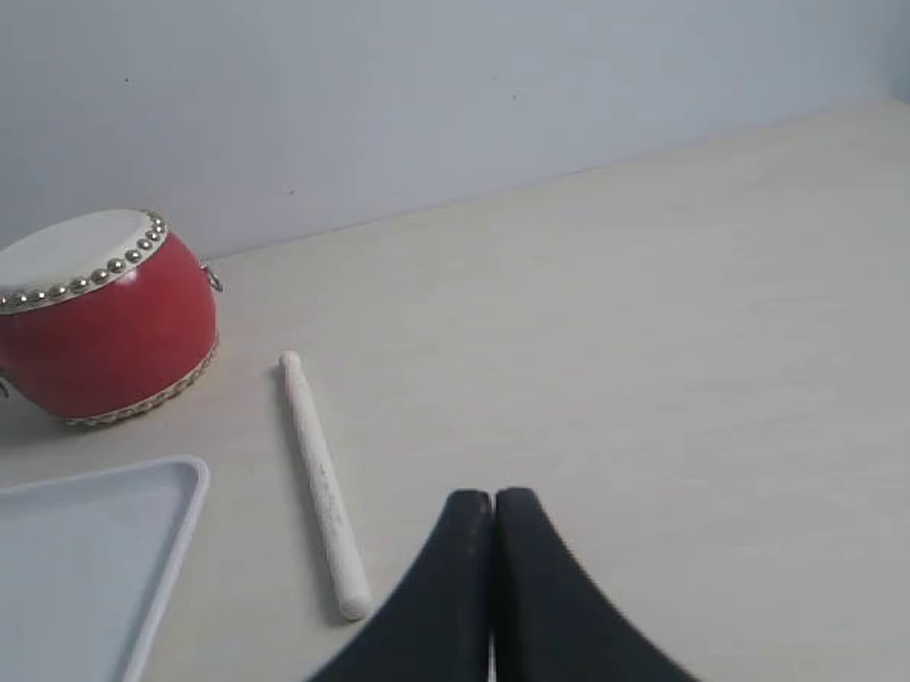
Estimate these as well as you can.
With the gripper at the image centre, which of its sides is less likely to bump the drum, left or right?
right
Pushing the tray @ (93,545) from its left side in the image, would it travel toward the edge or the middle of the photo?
the middle
